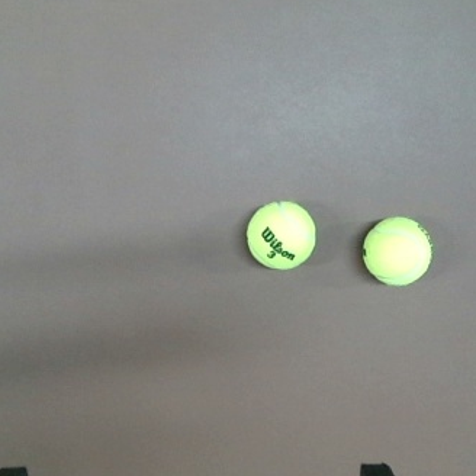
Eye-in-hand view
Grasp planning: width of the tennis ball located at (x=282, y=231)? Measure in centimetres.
A grasp on the tennis ball located at (x=282, y=231) requires a jaw opening of about 6.4cm.
